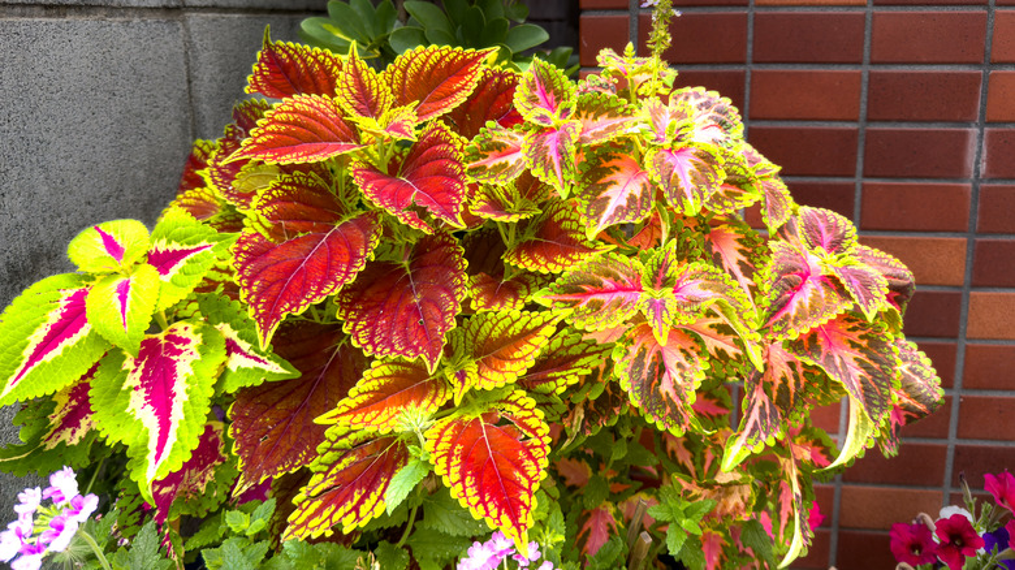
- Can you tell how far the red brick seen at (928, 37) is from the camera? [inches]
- 72.1 inches
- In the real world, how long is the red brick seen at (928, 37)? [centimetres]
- 22.5 centimetres
